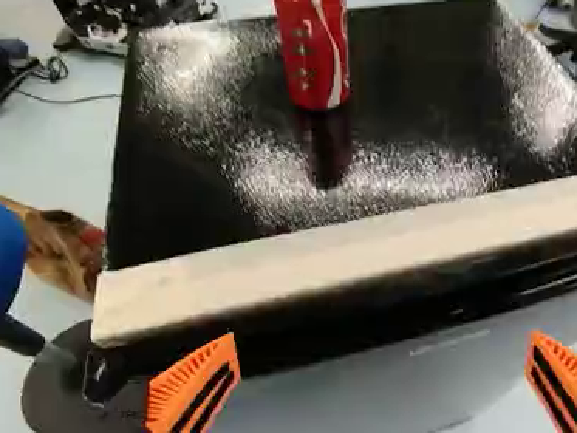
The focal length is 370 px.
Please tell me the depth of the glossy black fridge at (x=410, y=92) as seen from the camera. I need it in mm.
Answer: 382 millimetres
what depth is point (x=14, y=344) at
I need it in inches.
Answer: 30.9 inches
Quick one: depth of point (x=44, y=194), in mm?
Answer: 1561 millimetres
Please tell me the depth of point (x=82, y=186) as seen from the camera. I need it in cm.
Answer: 156.1 centimetres
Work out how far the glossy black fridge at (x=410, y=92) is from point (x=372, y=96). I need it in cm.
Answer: 4.1 centimetres
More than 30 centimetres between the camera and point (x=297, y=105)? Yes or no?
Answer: yes
